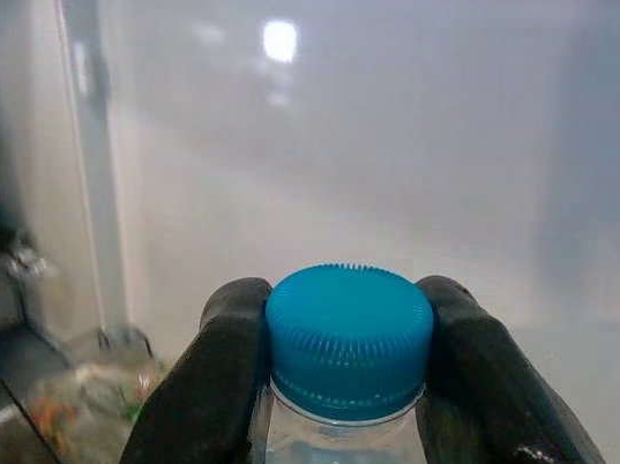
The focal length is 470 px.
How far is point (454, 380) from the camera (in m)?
0.070
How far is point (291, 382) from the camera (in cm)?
7.6
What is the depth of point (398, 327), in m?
0.075
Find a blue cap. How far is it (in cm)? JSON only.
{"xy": [350, 326], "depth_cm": 7.5}
